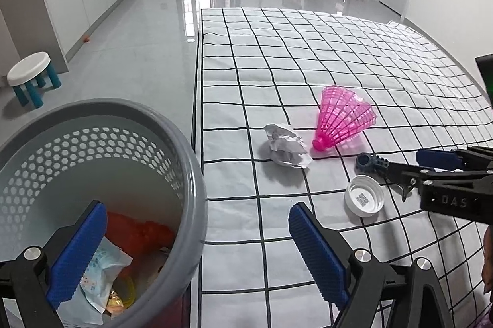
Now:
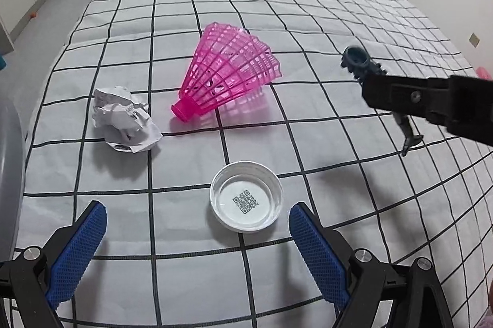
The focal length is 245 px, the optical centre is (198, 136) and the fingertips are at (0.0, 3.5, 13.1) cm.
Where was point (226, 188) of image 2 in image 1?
[351, 192]
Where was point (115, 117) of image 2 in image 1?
[289, 145]
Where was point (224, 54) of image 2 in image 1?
[346, 109]
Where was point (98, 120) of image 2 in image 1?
[277, 146]
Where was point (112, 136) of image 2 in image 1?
[278, 158]
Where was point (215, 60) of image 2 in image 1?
[341, 112]
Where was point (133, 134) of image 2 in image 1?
[296, 157]
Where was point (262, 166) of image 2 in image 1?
[371, 178]
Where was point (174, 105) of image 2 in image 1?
[315, 139]
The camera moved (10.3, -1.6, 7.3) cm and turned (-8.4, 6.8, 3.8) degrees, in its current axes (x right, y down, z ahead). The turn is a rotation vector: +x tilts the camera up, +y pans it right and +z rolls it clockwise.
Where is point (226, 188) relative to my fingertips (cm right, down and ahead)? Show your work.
Match in image 1: (351, 192)
Lens distortion: too large to triangulate
Depth by eye ≈ 13.7 cm
Right of the camera = (x - centre x) × depth / focal length = (226 - 198) × 13.7 / 245 = 1.6 cm
Down from the camera = (y - centre y) × depth / focal length = (188 - 136) × 13.7 / 245 = 2.9 cm
Offset = (right, down, depth) - fingertips = (1.6, 2.9, 13.7) - (0.0, 3.5, 13.1) = (1.6, -0.6, 0.6) cm
Would closing now pinch that exact spot? maybe
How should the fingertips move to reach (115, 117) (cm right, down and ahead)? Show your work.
Match in image 1: (289, 145)
Lens distortion: small
Without the rotation = (289, 145) rotated by (8.4, -6.8, -3.8) degrees = (257, 104)
Shift in x = 257 - 115 = 142 px
Pixels from centre = 257 - 198 = 59 px
Depth = (focal length × move right - pixels from centre × move ahead) / shift = (245 × 10.3 - 59 × 7.3) / 142 = (2523.5 - 430.7) / 142 = 2092.8 / 142 = 14.7 cm
Right of the camera ≈ -5.2 cm
Down from the camera ≈ -1.2 cm
Offset = (right, down, depth) - fingertips = (-5.2, -1.2, 14.7) - (0.0, 3.5, 13.1) = (-5.2, -4.7, 1.6) cm
Would closing now pinch that exact spot? no
